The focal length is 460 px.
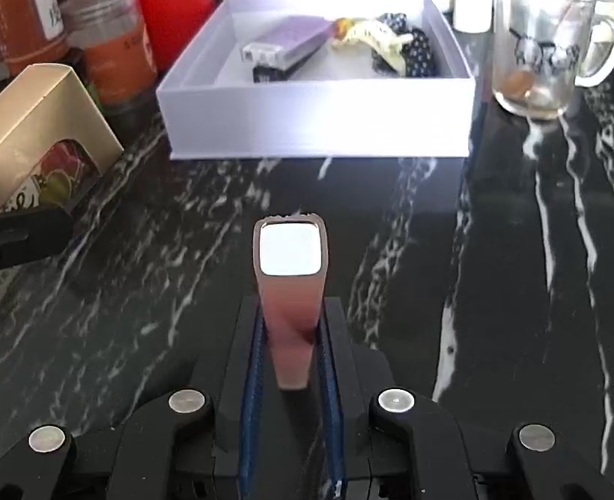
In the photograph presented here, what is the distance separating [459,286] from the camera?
0.23 m

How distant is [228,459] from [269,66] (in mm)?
362

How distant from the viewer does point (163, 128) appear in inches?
14.45

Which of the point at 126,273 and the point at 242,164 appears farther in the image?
the point at 242,164

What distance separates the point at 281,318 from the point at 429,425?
0.05 m

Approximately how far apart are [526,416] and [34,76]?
0.25 metres

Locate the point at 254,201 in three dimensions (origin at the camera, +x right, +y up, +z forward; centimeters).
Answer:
(-3.3, 3.1, 29.4)

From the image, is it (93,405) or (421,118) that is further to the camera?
(421,118)

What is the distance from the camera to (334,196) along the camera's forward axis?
292 millimetres

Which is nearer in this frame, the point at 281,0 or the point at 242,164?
the point at 242,164

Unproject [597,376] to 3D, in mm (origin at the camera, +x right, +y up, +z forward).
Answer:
(141, -66, 187)

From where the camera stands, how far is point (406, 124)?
0.30 meters

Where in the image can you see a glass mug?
(548, 52)

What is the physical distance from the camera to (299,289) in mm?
99

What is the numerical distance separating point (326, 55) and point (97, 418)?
377 mm

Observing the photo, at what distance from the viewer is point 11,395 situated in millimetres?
202

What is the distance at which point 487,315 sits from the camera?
221 millimetres

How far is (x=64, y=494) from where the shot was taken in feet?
0.19

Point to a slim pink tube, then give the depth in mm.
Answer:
(291, 277), 95 mm
